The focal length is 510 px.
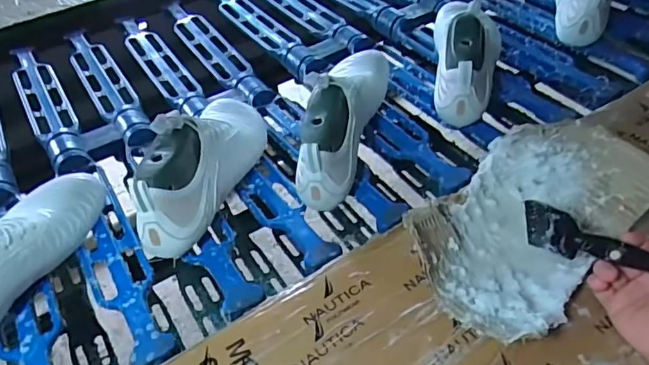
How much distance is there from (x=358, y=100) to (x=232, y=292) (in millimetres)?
270

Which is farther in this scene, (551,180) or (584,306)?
(551,180)

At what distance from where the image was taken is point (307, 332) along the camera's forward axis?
1.414ft

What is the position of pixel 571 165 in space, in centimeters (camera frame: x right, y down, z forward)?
(23.2, -1.6, 47.8)

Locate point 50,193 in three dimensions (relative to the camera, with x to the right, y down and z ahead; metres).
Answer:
(-0.308, 0.013, 0.571)

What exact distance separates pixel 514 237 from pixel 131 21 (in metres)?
0.865

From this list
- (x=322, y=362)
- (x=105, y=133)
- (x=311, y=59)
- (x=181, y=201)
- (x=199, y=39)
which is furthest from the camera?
(x=199, y=39)

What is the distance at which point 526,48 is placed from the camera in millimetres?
795

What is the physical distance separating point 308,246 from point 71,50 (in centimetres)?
65.8

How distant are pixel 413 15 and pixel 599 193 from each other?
1.720 feet

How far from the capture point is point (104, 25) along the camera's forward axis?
1.002 metres

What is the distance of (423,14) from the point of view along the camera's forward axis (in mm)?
881

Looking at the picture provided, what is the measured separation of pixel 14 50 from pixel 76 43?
4.49 inches

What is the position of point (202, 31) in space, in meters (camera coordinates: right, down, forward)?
(-0.232, -0.289, 0.968)

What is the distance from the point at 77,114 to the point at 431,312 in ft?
2.056

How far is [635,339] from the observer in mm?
398

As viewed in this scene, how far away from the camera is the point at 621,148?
0.446 meters

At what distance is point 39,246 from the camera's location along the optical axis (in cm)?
52.0

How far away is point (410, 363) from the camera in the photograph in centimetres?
40.4

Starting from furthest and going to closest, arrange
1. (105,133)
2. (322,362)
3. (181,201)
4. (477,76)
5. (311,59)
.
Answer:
(311,59)
(105,133)
(477,76)
(181,201)
(322,362)

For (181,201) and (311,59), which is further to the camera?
(311,59)

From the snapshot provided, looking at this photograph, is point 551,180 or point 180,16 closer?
point 551,180

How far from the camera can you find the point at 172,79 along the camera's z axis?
0.862 m
